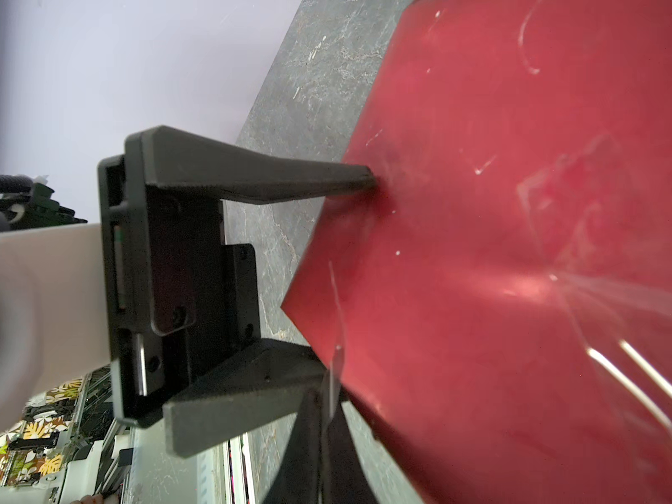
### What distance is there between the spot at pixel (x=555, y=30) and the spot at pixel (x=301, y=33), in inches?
17.6 in.

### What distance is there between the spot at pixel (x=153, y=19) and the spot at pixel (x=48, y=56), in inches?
6.8 in.

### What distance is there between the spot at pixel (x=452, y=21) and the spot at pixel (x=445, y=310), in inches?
3.5 in.

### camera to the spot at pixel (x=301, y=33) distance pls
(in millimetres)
416 mm.

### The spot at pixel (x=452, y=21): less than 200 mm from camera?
Yep.

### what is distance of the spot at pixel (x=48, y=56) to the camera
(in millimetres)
409 mm.

